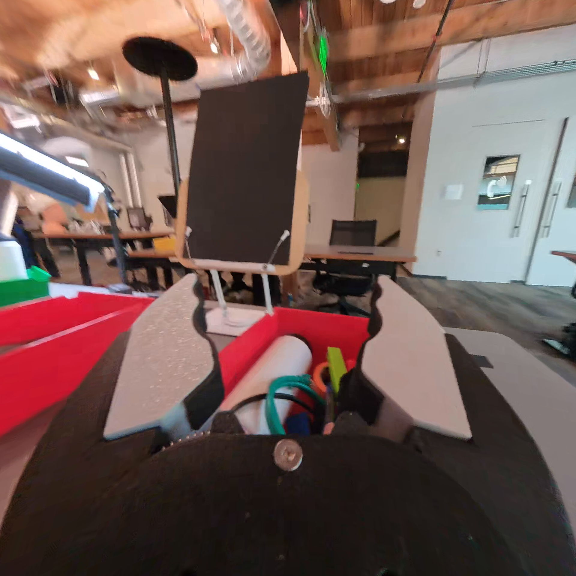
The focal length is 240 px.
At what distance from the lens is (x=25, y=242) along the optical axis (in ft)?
8.855

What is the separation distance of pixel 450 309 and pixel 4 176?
3474 mm

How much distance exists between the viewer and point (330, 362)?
0.357 metres

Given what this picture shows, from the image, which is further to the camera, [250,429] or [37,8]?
[37,8]

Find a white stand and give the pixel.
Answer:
(268, 293)

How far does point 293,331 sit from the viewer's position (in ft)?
1.444

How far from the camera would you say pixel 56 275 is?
130.80 inches

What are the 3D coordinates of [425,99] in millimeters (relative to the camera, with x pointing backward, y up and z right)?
(-4136, 3227, 2359)

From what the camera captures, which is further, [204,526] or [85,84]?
[85,84]

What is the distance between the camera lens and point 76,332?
35.4 centimetres

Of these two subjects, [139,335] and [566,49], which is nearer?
[139,335]

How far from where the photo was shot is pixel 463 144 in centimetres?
374.9

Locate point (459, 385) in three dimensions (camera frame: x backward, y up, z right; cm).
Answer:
(-6.9, -2.8, 4.9)

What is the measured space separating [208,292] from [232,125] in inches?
97.07

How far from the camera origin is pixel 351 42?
10.690 ft

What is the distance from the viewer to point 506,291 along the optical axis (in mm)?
3523

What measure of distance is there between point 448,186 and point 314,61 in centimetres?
273.2

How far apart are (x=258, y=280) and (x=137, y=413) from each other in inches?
90.05
